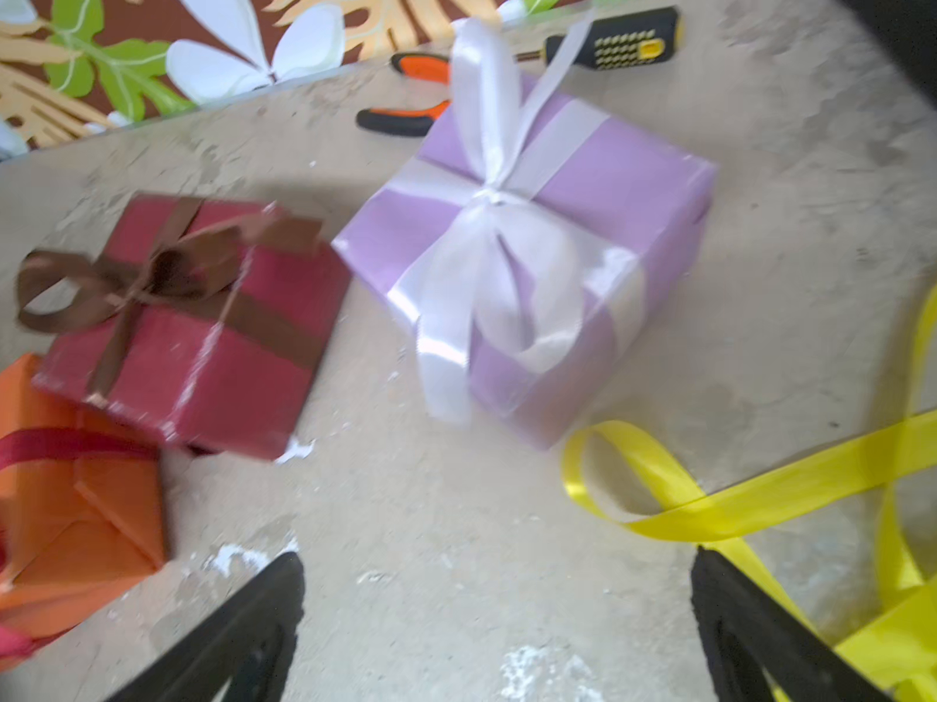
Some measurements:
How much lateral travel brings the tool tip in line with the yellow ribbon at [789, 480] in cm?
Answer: 13.6 right
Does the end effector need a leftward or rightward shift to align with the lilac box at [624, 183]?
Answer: right
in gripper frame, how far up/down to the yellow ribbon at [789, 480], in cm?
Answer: 4.5 down
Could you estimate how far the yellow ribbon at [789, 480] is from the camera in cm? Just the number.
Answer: 18.4
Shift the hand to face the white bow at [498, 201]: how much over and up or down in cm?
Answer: 0.1 left, 6.5 up
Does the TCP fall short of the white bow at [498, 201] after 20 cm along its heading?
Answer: no
